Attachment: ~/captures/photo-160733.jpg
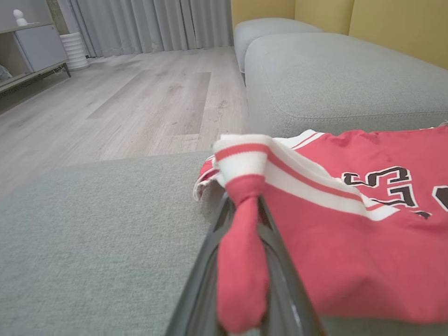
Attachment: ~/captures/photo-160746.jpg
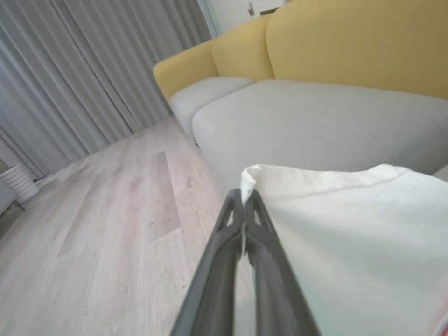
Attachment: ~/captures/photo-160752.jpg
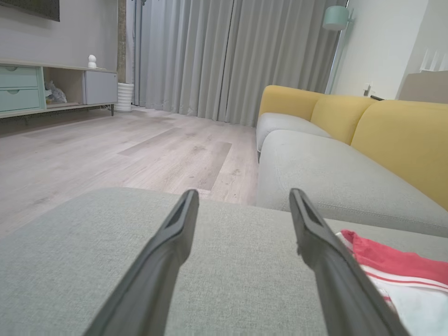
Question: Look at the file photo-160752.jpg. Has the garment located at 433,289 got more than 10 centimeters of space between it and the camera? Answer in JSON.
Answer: {"result": true}

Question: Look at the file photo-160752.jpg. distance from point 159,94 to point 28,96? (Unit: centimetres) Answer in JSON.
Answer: {"result_cm": 213.2}

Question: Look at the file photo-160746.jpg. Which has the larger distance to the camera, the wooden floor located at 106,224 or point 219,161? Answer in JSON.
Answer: {"result": "wooden floor located at 106,224"}

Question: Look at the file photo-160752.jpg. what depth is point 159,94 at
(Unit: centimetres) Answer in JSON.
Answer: {"result_cm": 370.6}

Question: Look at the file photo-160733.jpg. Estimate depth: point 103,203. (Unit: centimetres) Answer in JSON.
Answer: {"result_cm": 23.6}

